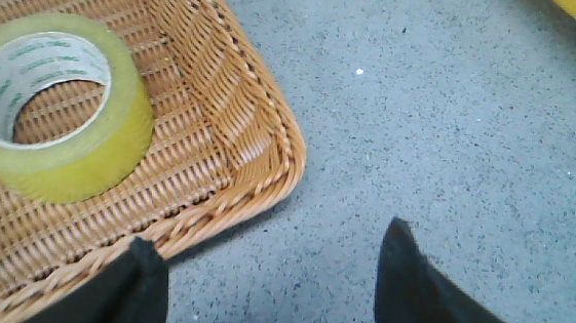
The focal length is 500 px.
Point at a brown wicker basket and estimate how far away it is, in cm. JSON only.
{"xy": [226, 156], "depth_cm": 33.7}
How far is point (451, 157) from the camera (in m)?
0.35
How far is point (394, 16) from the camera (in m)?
0.41
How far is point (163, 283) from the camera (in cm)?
11.1
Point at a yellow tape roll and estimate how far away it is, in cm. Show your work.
Pixel: (32, 53)
Opposite edges: (52, 13), (52, 201)
Span in pixels = 201 - 13 = 188 px
Physical span ≈ 11.7 cm
Depth = focal length · physical span / span in pixels = 500 · 11.7 / 188 = 31.1 cm
